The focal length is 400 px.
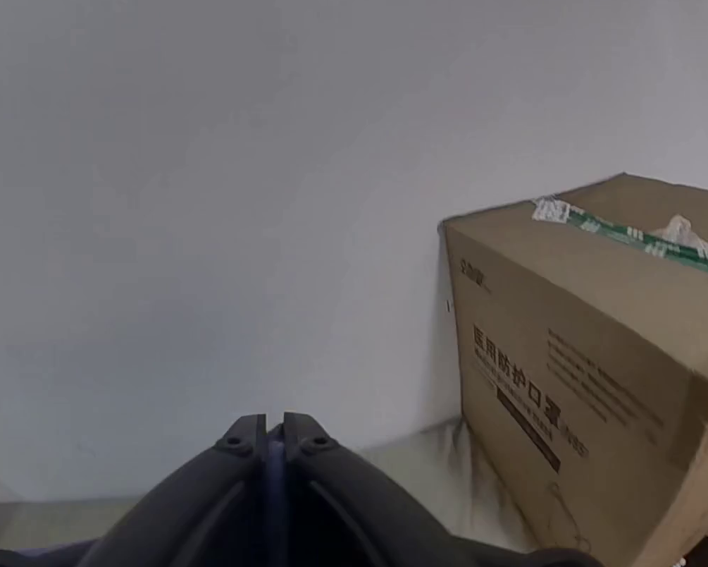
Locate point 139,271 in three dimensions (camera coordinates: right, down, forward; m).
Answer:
(-0.400, -0.019, 0.674)

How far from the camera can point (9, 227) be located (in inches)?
22.66

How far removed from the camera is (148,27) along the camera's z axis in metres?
0.529

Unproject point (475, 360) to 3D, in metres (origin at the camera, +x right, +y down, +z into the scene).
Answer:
(0.255, 0.158, 0.807)

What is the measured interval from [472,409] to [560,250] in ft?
1.511

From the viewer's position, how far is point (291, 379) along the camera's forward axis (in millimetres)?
826

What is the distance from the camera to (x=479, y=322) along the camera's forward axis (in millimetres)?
748

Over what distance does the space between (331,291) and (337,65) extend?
421mm

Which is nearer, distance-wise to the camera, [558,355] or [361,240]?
[558,355]

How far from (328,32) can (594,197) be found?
0.666m

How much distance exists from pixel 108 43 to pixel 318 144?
0.428m

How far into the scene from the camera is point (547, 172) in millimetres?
806

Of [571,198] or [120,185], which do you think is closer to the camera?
[120,185]

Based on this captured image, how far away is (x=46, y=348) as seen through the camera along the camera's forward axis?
67.4 cm

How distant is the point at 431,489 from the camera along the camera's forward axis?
78.0cm

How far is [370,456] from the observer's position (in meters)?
0.905

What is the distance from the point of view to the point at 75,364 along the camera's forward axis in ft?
2.301

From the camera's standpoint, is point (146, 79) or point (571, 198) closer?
point (146, 79)

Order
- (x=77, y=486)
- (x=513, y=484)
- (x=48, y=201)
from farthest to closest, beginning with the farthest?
(x=77, y=486) → (x=513, y=484) → (x=48, y=201)

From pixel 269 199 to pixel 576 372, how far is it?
0.559 m

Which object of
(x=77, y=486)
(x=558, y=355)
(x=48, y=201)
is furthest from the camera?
(x=77, y=486)

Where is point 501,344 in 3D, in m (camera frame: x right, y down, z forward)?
(0.260, 0.107, 0.677)

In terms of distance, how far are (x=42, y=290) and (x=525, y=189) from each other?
1030 millimetres
